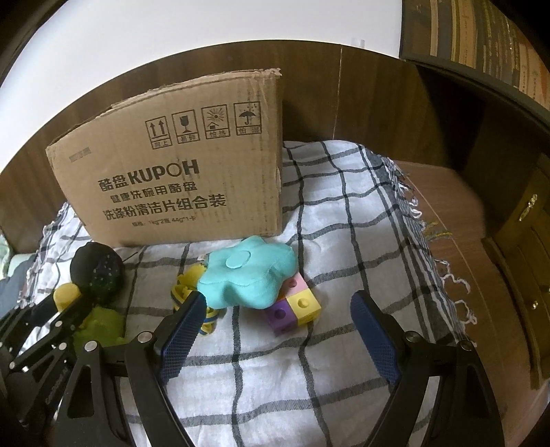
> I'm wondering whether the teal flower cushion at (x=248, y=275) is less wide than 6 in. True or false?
true
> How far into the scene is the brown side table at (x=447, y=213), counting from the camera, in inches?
10.3 in
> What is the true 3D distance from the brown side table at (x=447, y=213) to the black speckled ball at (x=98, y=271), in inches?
18.1 in
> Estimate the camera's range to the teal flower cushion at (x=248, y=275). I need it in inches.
5.3 in
